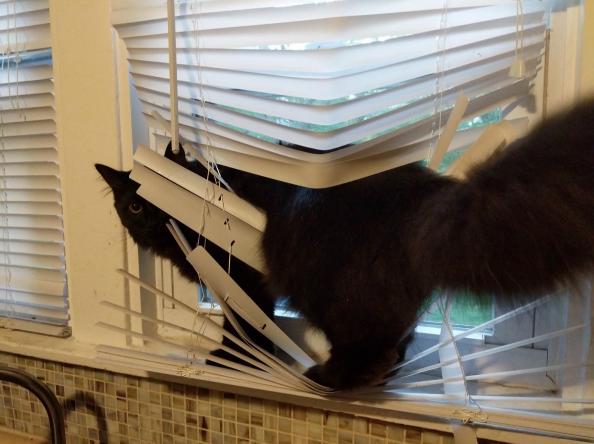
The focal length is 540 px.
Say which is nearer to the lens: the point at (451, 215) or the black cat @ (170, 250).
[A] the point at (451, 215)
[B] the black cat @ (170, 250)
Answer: A
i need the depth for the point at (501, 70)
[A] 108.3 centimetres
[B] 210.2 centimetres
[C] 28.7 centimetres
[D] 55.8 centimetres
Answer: D
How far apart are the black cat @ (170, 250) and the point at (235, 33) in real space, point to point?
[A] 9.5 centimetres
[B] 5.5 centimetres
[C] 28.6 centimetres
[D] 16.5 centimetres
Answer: C
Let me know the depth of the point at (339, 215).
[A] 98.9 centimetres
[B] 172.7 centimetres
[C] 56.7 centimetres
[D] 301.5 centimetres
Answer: C
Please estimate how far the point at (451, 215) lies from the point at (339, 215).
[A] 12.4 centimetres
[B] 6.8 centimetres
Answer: A
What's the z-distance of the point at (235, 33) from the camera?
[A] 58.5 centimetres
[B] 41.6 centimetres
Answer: A
